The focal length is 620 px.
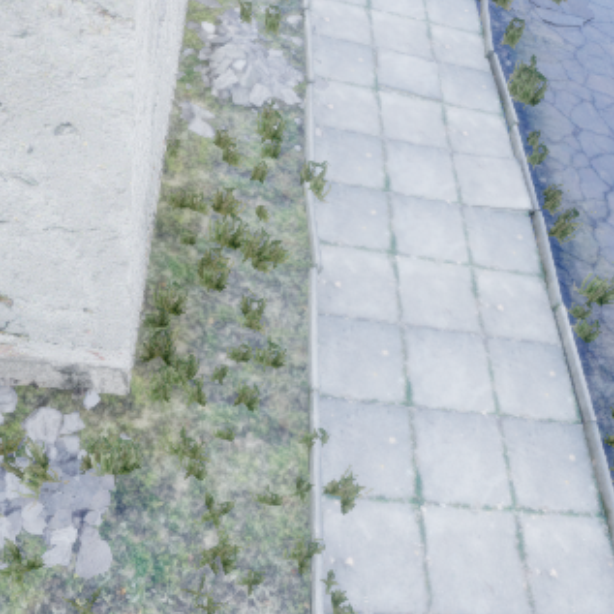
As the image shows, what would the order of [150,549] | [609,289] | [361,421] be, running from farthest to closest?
[609,289] → [361,421] → [150,549]

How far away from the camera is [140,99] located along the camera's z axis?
338 cm

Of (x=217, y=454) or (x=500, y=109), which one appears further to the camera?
(x=500, y=109)

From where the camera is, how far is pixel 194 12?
9099mm

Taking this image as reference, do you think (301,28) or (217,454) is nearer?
(217,454)

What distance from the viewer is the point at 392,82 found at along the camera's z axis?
9289 mm

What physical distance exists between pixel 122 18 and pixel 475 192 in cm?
648

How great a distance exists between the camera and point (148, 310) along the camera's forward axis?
6205 mm

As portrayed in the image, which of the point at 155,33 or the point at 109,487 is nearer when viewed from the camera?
the point at 155,33

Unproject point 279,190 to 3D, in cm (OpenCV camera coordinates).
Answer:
(-34, -137, 758)

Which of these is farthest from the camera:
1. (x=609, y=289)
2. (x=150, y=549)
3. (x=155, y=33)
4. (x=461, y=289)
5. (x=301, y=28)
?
(x=301, y=28)

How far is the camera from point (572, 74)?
35.3ft

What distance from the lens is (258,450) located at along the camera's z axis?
5676 millimetres

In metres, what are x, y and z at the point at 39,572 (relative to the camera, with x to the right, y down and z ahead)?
(-2.10, 2.09, 4.66)

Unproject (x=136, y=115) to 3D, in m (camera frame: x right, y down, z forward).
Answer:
(-0.89, -0.98, 3.26)

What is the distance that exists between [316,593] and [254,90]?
618 centimetres

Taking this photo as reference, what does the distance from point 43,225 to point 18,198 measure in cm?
24

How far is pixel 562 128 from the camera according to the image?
32.2ft

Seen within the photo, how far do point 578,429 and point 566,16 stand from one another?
27.8 ft

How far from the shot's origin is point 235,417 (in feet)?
19.0

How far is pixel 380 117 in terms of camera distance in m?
8.85

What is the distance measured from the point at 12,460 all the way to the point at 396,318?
13.6ft

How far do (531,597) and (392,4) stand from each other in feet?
29.8
